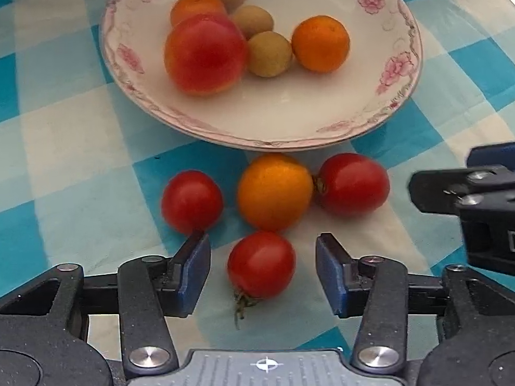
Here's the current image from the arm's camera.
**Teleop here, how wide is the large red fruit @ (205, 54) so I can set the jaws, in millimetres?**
Around 41 millimetres

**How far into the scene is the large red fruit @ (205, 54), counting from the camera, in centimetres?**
Around 17.8 centimetres

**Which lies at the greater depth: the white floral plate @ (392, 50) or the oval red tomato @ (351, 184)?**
The white floral plate

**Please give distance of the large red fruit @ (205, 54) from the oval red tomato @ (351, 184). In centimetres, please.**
Around 9.1 centimetres

